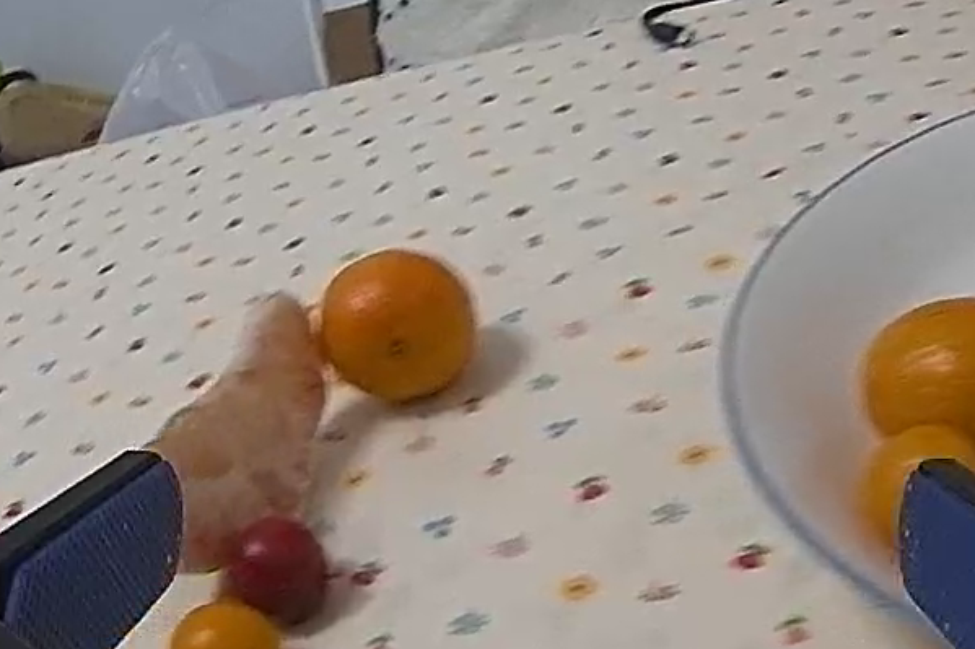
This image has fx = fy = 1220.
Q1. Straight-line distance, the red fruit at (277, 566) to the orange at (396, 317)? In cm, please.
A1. approximately 8.2 cm

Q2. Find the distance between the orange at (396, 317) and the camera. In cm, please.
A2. approximately 31.9 cm

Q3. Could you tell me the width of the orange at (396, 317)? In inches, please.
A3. approximately 1.7 in

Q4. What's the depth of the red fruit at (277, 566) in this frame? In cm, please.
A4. approximately 25.8 cm

